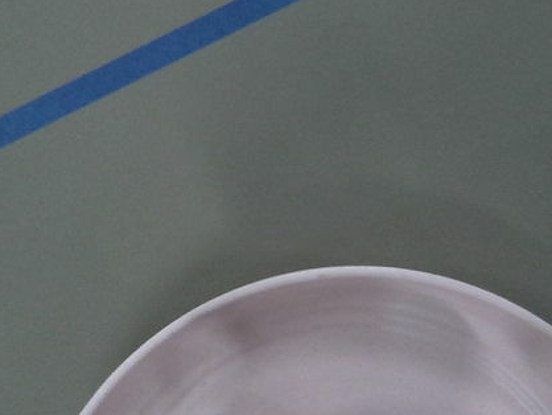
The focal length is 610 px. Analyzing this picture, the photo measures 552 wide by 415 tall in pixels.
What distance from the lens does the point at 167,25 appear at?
211 mm

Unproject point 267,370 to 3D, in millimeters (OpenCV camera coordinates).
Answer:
(-3, 53, 195)

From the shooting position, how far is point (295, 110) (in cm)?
21.0

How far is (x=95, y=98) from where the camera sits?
0.209 m

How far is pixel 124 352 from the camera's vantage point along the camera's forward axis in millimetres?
204

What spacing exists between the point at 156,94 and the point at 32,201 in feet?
0.182

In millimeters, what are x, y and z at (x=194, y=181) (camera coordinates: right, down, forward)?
(-28, -9, 208)

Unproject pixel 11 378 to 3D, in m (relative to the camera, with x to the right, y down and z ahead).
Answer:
(-0.089, 0.058, 0.203)

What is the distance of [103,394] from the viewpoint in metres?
0.177

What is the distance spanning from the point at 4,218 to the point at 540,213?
18.1 cm

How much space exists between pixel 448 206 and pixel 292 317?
6.6 centimetres

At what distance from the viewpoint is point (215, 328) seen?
184 mm

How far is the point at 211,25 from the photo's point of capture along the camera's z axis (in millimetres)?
211

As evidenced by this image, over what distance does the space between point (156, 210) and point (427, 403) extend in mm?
109

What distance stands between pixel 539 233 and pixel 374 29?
89 mm

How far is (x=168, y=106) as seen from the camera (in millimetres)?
209

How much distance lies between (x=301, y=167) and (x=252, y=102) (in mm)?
28

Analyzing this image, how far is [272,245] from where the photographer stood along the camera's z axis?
0.207 m
